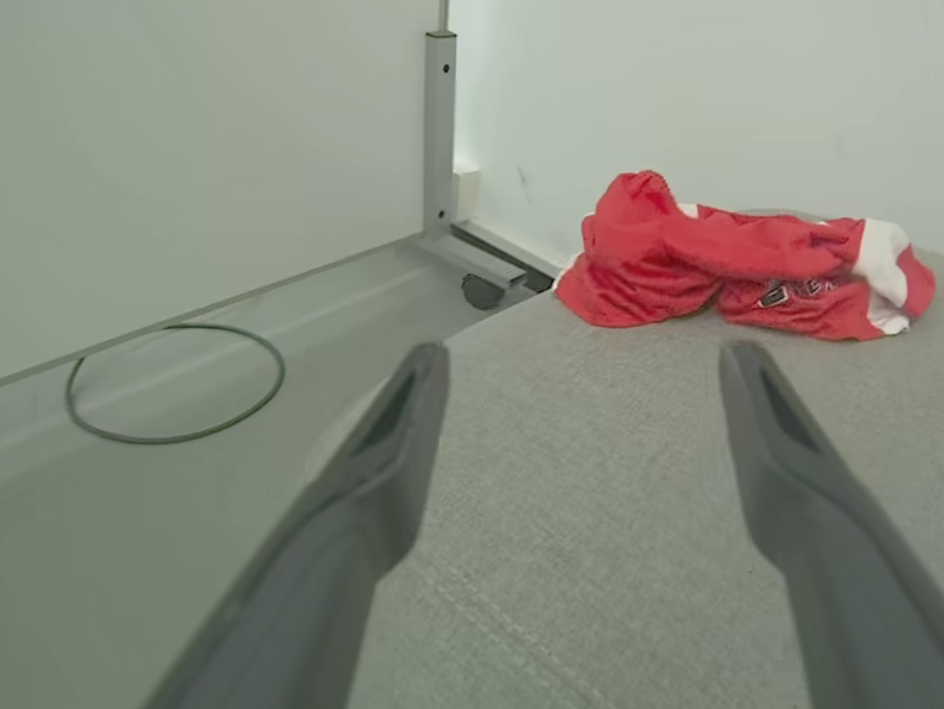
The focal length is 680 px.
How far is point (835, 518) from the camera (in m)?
0.070
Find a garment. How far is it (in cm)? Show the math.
Pixel: (830, 281)
Edges: (584, 246), (924, 266)
Size in the image = √((924 − 584)² + (266 − 246)²) = 341 px
Actual size ≈ 21.3 cm
Depth = focal length × actual size / size in the image = 680 × 21.3 / 341 = 42.5 cm
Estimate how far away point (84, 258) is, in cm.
66.6
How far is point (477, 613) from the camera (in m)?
0.246
